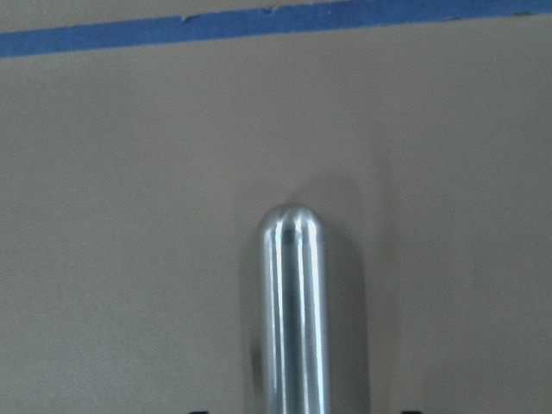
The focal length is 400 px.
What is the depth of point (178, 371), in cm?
16.7
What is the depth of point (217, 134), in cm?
15.4
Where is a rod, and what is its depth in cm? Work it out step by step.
Position in the image: (296, 351)
Edges: (264, 310), (326, 308)
Apparent span = sqrt((326 - 264)**2 + (310 - 308)**2) = 62 px
True span ~ 2.2 cm
Depth = focal length * true span / apparent span = 400 * 2.2 / 62 = 14.2 cm
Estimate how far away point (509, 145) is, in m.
0.141
